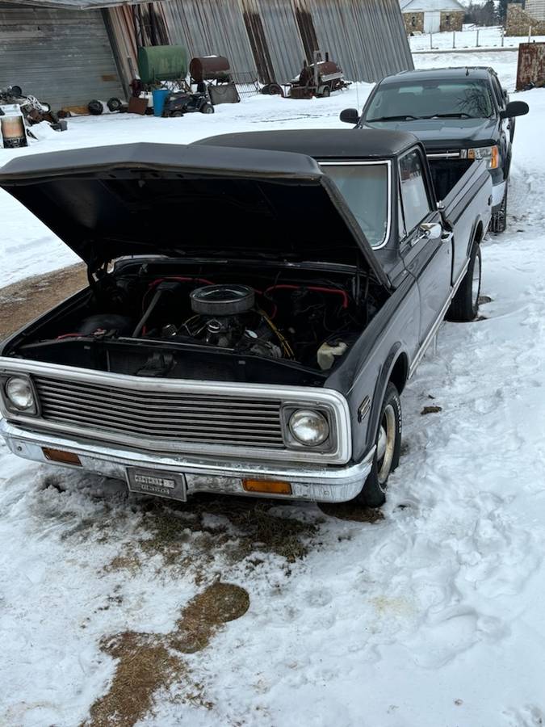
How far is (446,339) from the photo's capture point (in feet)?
18.5

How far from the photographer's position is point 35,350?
3564 millimetres

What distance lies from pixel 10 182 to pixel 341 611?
8.49 feet

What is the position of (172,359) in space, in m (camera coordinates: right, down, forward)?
(-0.48, -0.02, 3.28)

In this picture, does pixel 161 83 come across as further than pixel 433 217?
Yes

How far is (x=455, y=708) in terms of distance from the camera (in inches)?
96.1

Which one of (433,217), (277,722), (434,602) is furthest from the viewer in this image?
(433,217)

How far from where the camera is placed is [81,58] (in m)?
21.7

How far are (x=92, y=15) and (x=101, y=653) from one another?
23130 mm

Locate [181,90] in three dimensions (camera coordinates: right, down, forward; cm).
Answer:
(-309, -925, 2305)

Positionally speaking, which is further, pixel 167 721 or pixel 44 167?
pixel 44 167

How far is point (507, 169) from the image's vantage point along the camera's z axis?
8516 mm

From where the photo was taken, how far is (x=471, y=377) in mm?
4926

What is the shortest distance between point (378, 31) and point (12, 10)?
15764mm

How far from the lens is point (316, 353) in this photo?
3.65m

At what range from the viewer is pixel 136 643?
2846 mm

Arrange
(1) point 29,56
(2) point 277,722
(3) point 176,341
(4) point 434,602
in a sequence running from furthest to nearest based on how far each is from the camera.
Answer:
(1) point 29,56 > (3) point 176,341 > (4) point 434,602 > (2) point 277,722

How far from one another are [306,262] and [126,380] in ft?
4.59

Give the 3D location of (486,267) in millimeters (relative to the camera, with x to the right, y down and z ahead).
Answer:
(2264, -1013, 7207)

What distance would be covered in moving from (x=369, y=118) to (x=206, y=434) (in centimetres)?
689

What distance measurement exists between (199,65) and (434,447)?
21.2 meters

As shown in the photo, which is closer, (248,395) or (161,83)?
(248,395)

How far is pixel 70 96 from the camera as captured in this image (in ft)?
70.9
